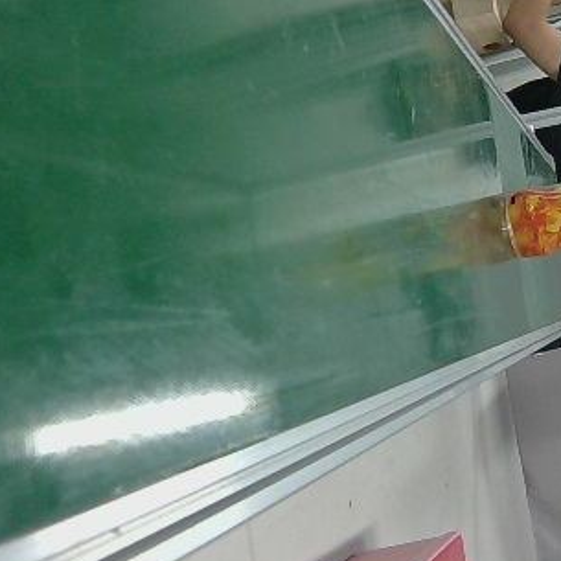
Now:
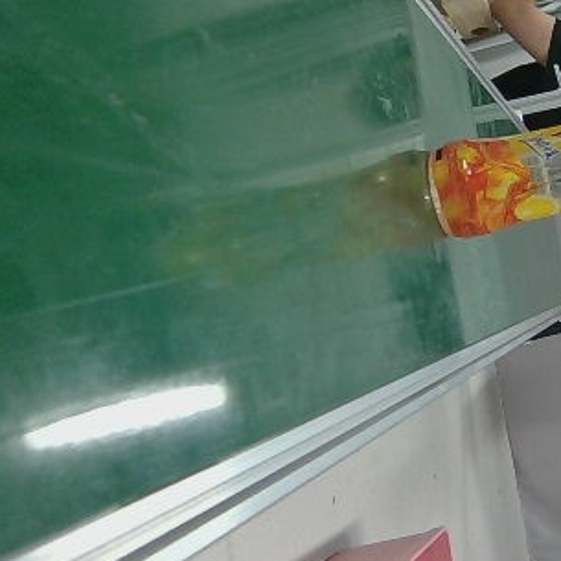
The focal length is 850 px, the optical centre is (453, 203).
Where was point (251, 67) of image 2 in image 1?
[289, 73]
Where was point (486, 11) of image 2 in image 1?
[498, 27]
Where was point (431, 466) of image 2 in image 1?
[443, 475]
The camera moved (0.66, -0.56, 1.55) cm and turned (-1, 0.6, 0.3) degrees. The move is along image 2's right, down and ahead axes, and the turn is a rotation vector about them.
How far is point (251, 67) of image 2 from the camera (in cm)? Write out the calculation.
Same point in image 1: (289, 73)
Lens distortion: small
Without the rotation = (289, 73) rotated by (1, -0.6, -0.3) degrees = (279, 58)
Parallax in x = 279 - 251 = 28 px
Pixels from centre = 279 - 453 = -174 px
Depth = (focal length * move right - pixels from centre * move ahead) / parallax = (850 * 0.66 - (-174) * 1.55) / 28 = (561 - (-269.7)) / 28 = 830.7 / 28 = 29.7 cm
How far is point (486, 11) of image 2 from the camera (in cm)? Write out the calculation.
Same point in image 1: (498, 27)
Lens distortion: small
Without the rotation = (498, 27) rotated by (1, -0.6, -0.3) degrees = (488, 11)
Parallax in x = 488 - 486 = 2 px, too small to triangulate
Depth: about 198.0 cm
